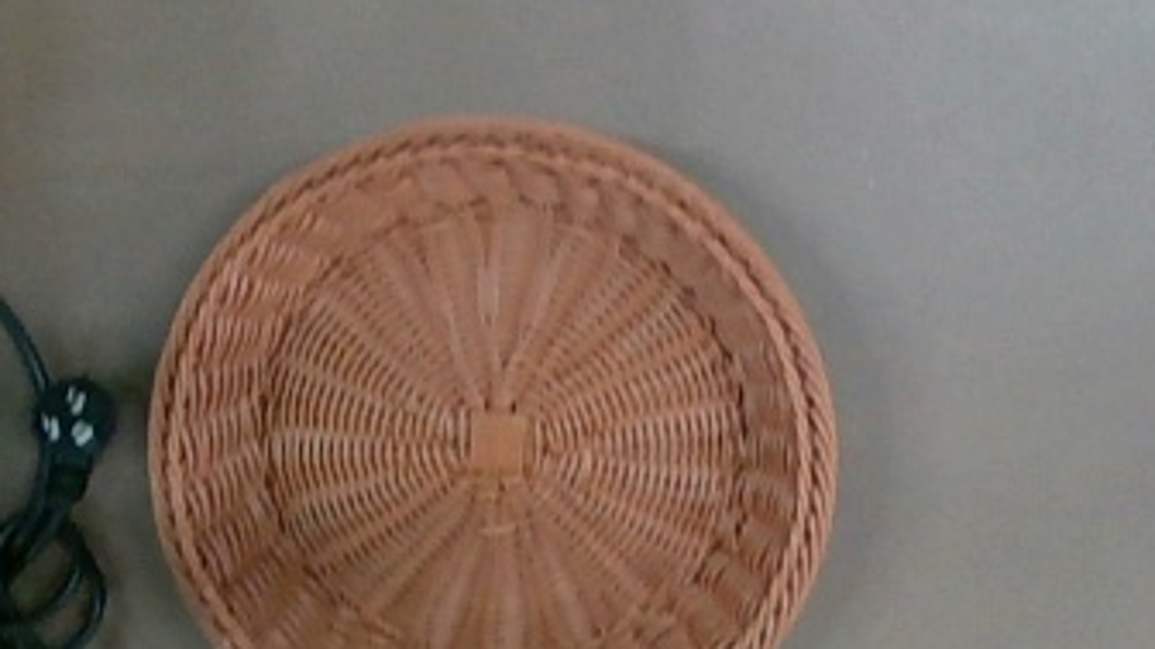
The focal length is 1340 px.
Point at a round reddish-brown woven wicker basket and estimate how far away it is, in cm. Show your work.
Location: (493, 410)
Edge pixels: (152, 453), (833, 453)
Apparent size = 833 − 152 = 681 px
Real size ≈ 28.8 cm
Distance from the camera = focal length × real size / apparent size = 1340 × 28.8 / 681 = 56.7 cm
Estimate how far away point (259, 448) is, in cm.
60.4
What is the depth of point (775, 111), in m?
0.600
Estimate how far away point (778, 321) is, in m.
0.554
